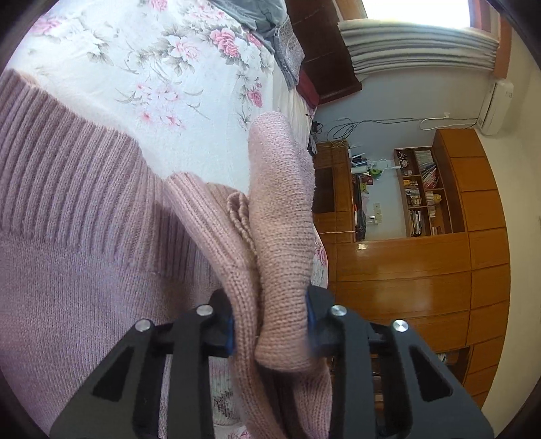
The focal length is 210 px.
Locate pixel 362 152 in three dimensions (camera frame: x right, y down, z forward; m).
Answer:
(1.165, -0.893, 2.396)

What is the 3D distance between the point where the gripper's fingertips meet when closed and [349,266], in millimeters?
1892

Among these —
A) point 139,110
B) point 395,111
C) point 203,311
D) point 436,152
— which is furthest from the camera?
point 436,152

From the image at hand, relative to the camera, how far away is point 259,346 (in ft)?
0.250

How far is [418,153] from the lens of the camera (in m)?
2.119

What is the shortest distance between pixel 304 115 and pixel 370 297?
1610mm

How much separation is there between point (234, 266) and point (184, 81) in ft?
1.615

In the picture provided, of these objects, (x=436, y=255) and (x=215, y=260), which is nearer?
(x=215, y=260)

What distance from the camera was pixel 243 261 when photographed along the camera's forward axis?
94 millimetres

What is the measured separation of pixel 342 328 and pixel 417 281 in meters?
1.951

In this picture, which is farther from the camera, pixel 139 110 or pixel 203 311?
pixel 139 110

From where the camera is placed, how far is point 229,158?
47.1cm

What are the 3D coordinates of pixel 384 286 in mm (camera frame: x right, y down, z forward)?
(1014, 582, 1622)

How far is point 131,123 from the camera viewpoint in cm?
23.2

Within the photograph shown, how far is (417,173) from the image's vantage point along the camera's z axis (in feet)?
6.854

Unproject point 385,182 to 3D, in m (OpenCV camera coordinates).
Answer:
(1.497, -0.529, 2.430)

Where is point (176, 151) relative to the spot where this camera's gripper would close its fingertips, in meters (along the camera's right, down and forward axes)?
(-0.166, -0.157, 0.189)

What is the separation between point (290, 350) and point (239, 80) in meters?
0.724

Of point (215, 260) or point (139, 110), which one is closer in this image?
point (215, 260)

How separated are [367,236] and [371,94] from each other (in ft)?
5.244

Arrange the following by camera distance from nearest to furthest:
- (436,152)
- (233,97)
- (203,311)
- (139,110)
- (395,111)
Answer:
(203,311)
(139,110)
(233,97)
(395,111)
(436,152)

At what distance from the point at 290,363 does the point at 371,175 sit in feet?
9.329

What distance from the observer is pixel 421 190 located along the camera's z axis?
6.620 feet

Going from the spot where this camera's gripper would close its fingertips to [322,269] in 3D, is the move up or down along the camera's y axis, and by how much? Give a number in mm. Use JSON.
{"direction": "down", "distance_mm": 107}

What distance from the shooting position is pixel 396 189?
230.3 centimetres

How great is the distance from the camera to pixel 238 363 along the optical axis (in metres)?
0.075

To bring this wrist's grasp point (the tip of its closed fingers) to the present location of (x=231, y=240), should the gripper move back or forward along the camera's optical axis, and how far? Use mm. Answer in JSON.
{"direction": "back", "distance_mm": 32}
